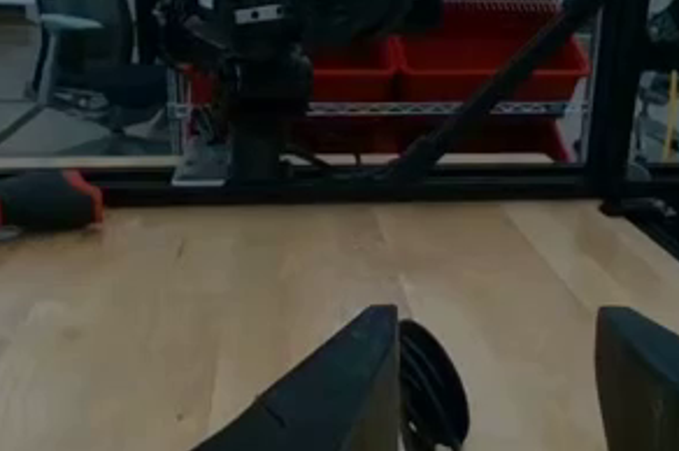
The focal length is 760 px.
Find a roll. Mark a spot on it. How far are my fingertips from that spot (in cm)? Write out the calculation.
Where the fingertips would meet: at (500, 342), depth ≈ 11.0 cm
Roll: at (431, 394), depth ≈ 37.0 cm
Ahead = object depth − fingertip depth = 37.0 − 11.0 = 26.0 cm
Right of the fingertips ≈ -1.0 cm
Down from the fingertips ≈ 7.1 cm
Straight-line distance = √(ahead² + right² + down²) = √(26.0² + (-1.0)² + 7.1²) = 27.0 cm
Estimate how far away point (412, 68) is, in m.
2.095
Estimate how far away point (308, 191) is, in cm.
74.3
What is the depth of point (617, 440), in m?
0.096
